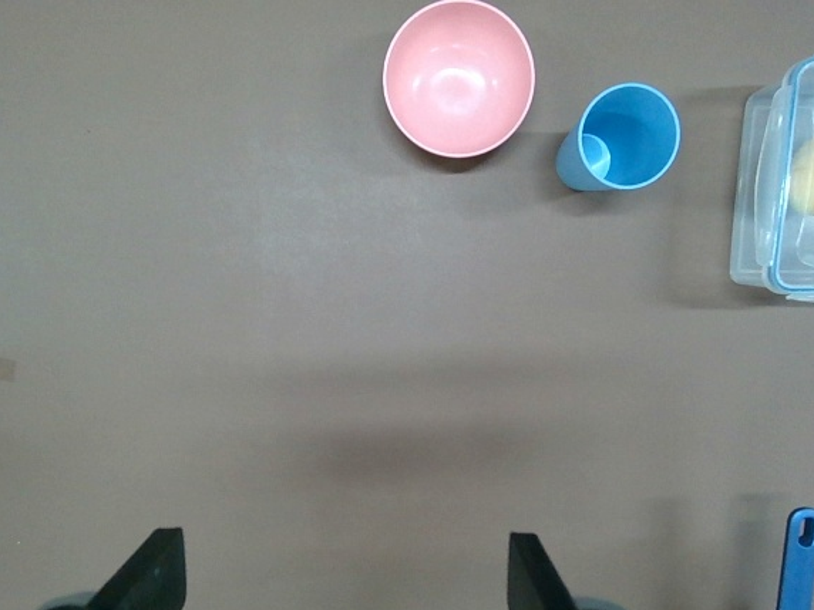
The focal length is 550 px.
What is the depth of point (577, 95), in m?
0.54
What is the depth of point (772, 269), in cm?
49.4
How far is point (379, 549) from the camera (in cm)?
60.0
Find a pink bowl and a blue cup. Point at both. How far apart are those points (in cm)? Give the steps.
Pink bowl: pixel (458, 63), depth ≈ 52.2 cm
Blue cup: pixel (622, 142), depth ≈ 52.0 cm
Difference in the image plane ≈ 17.3 cm
Depth difference = 52.2 − 52.0 = 0.2 cm
Total distance = √(difference in the image plane² + depth difference²) = √(17.3² + 0.2²) = 17.3 cm
